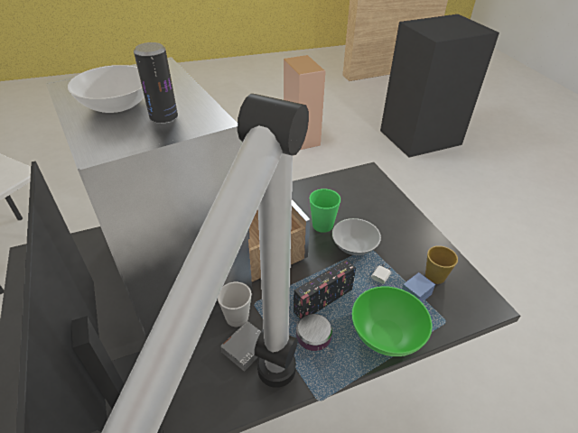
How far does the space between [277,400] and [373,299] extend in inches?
13.18

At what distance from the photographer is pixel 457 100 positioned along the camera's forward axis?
2680 millimetres

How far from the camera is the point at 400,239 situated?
4.118 ft

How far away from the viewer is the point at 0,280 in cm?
204.2

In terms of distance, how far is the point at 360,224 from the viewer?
1.254m

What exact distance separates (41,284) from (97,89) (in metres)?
0.434

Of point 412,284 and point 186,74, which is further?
point 412,284

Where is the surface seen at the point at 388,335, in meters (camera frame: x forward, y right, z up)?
(1.006, 0.240, -0.285)

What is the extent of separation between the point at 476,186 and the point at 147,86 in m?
2.371

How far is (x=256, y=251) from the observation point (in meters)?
1.052

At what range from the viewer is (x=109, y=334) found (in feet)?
3.308

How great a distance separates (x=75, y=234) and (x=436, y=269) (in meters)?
1.043

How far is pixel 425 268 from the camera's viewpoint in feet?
3.742

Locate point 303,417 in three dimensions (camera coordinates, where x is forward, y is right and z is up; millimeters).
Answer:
(1568, 56, -753)

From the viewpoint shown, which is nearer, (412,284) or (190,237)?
(190,237)

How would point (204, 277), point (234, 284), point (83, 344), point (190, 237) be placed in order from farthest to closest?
point (234, 284) > point (190, 237) > point (83, 344) > point (204, 277)

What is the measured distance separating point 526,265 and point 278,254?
6.334 ft

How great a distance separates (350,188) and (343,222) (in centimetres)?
22.9

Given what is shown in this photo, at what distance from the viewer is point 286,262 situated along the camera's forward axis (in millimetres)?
682

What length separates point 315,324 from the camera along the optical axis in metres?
0.991

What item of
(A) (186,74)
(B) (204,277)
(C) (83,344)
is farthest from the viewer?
(A) (186,74)

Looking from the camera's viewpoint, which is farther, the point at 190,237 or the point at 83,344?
the point at 190,237

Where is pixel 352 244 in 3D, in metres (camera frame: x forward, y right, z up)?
(1.232, 0.187, -0.081)
